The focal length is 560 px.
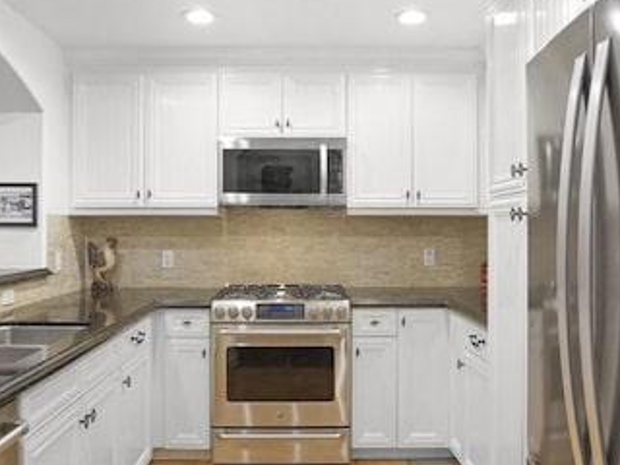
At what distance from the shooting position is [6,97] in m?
3.02

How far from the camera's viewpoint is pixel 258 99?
137 inches

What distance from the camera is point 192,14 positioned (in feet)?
9.38

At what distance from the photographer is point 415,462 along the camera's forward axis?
10.8ft

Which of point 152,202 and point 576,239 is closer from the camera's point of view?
point 576,239

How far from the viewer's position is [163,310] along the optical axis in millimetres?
3224

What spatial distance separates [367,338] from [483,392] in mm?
816

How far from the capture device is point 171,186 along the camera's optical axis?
3.49 meters

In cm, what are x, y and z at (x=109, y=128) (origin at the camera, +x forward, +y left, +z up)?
(348, 126, 65)

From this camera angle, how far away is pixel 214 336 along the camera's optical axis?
125 inches

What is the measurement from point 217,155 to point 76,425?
1875mm

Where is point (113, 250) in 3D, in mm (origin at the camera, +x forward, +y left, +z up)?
(3679, 1301, -123)

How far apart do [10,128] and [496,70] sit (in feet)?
8.48

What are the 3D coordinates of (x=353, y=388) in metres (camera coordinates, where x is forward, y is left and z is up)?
(3.25, -0.24, -0.90)

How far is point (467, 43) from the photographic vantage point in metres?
3.41

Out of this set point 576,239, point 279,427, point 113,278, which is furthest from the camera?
point 113,278

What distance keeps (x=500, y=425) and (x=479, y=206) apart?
1.57 m

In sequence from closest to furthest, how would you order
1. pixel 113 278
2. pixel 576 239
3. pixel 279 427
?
pixel 576 239, pixel 279 427, pixel 113 278

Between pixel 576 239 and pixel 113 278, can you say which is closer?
pixel 576 239

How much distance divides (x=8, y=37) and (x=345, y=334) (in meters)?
2.33

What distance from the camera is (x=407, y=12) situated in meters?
2.87

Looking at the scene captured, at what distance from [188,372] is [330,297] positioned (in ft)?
3.01
